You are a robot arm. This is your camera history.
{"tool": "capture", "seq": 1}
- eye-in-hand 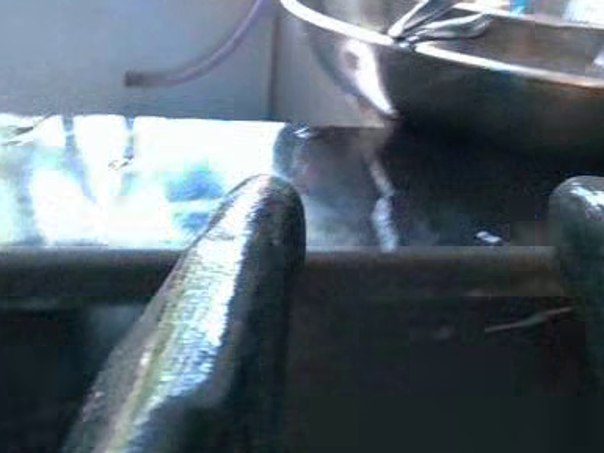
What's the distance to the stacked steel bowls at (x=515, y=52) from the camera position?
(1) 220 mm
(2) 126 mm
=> 1
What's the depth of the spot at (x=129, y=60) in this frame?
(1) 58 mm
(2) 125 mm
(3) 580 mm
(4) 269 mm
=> 3
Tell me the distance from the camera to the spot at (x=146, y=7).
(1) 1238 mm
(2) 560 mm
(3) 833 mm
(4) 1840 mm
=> 2
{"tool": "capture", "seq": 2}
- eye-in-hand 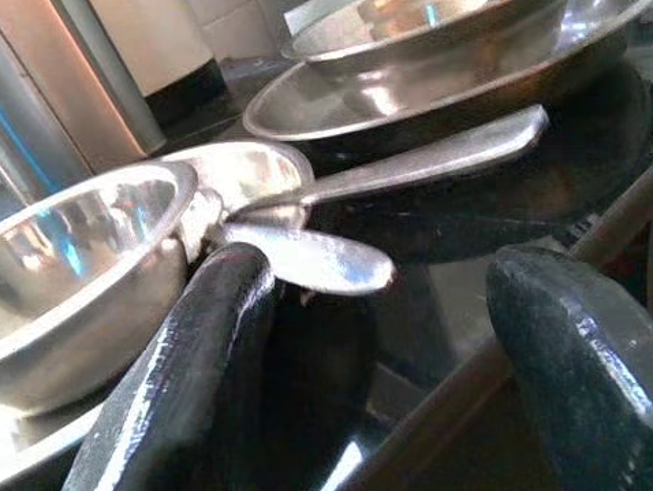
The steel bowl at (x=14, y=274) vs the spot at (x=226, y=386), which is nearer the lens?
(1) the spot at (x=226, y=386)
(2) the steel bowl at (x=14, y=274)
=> 1
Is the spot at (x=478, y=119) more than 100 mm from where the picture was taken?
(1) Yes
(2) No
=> 1
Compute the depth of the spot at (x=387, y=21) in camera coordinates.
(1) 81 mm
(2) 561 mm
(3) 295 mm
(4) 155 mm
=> 3
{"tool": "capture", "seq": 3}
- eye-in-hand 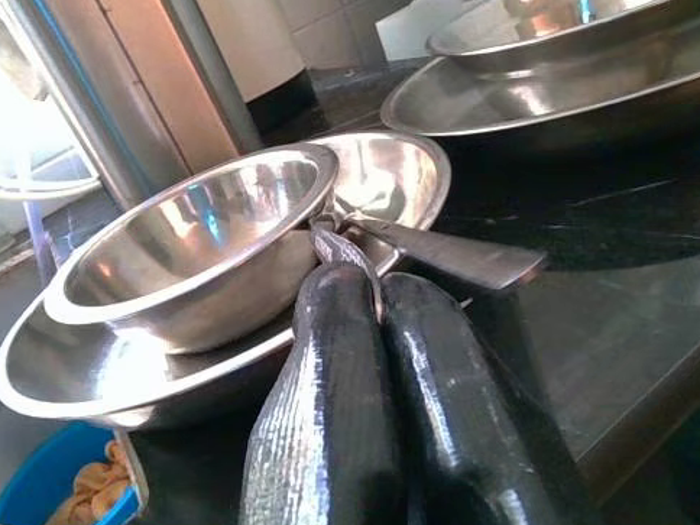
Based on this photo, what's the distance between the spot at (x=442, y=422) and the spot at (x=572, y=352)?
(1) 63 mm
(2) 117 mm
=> 2
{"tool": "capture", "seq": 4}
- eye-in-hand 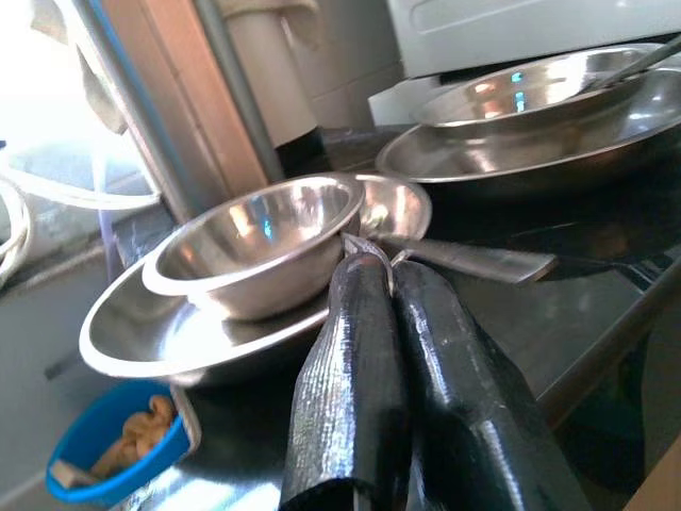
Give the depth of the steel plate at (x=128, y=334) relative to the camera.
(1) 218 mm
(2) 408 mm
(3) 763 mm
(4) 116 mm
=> 1
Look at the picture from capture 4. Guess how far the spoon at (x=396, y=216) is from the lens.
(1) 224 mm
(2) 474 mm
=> 1
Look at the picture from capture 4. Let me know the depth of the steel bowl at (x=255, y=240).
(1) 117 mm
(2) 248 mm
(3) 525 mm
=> 2
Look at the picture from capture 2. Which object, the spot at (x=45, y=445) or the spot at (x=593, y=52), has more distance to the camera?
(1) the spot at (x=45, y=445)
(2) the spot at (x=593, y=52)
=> 2
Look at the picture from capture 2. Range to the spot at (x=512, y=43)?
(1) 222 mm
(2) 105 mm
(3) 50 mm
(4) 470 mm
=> 1
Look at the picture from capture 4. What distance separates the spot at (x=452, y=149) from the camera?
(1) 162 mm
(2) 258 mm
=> 2
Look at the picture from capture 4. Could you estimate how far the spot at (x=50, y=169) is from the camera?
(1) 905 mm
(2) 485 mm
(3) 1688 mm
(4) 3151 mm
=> 2
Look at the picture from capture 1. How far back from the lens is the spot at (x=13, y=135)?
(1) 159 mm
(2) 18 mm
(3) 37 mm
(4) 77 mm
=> 1
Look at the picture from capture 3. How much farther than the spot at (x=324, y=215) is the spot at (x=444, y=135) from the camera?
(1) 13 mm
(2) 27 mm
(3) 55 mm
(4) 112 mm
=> 3
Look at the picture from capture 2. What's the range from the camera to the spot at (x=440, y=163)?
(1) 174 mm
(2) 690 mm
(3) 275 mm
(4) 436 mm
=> 1
